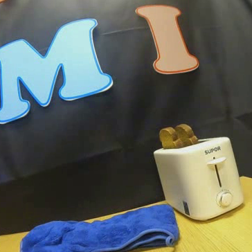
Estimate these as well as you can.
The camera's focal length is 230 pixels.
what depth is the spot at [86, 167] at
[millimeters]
Around 618 mm.
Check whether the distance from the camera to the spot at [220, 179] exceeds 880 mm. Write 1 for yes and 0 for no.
0
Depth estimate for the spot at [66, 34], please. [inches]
Around 27.1 in.
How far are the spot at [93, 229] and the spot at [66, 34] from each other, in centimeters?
Around 67.6 cm.
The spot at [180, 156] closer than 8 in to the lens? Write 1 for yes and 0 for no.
0
